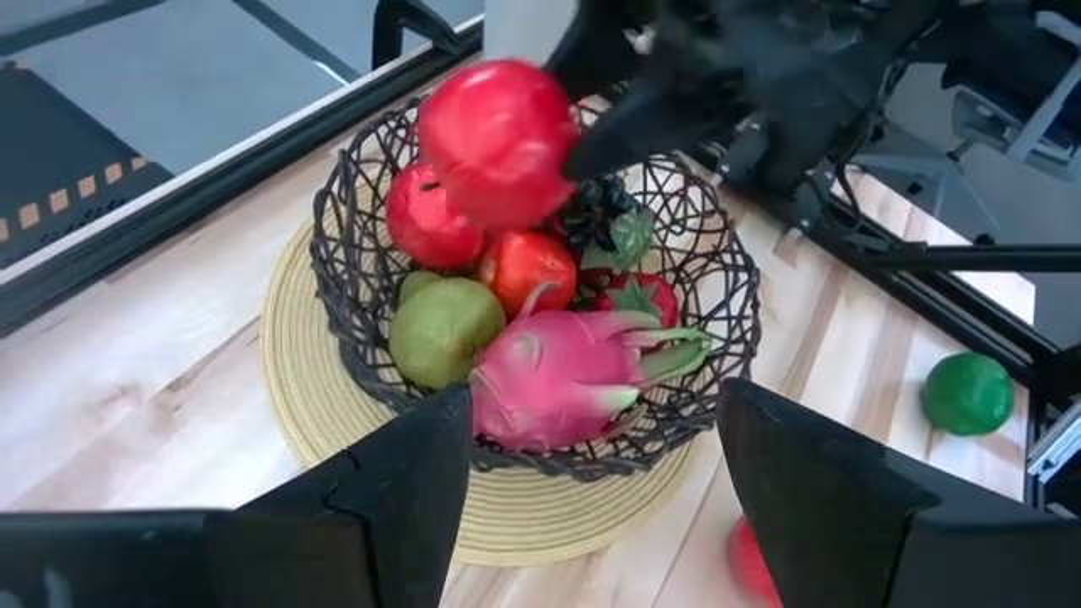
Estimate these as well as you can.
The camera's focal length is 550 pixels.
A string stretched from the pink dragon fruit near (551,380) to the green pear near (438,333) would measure 8.4 cm.
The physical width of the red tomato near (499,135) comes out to 7.0 cm.
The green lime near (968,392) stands 6.3 cm high.
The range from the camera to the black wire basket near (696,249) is 47.6 cm.
